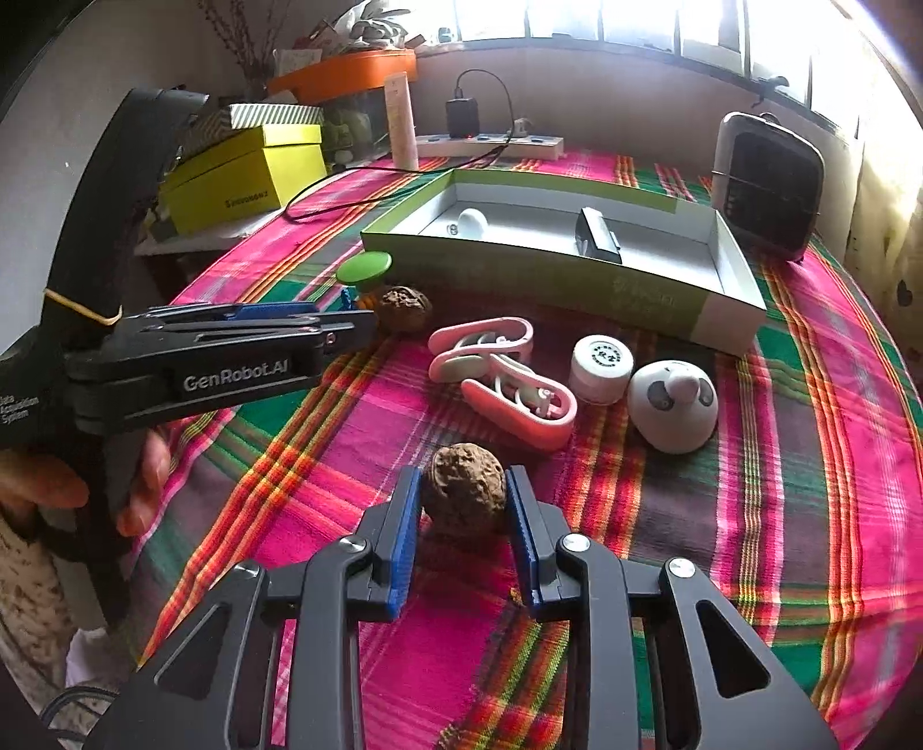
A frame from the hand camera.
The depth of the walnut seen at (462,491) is 0.10m.
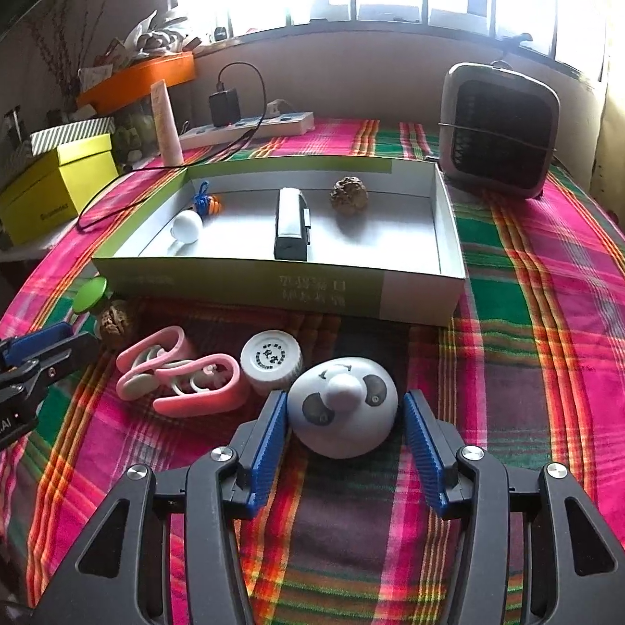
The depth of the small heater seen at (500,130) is 0.20m.
